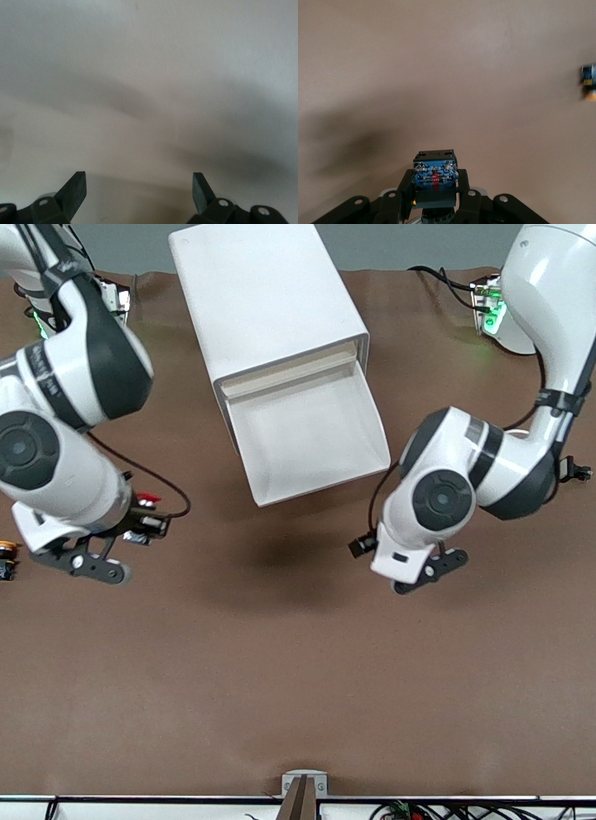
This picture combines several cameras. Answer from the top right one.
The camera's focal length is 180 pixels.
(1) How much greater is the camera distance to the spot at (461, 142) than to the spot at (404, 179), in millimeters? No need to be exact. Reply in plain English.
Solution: Roughly 299 millimetres.
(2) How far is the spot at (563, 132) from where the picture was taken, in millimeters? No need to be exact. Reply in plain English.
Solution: 445 millimetres from the camera.
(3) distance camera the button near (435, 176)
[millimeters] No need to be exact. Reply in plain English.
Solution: Roughly 149 millimetres from the viewpoint.
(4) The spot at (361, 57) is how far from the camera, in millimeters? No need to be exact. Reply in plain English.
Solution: The depth is 378 millimetres.
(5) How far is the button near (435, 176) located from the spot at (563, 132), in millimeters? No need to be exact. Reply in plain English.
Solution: ~420 millimetres
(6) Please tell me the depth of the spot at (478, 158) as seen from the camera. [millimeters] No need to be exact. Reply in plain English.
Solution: Roughly 451 millimetres from the viewpoint.
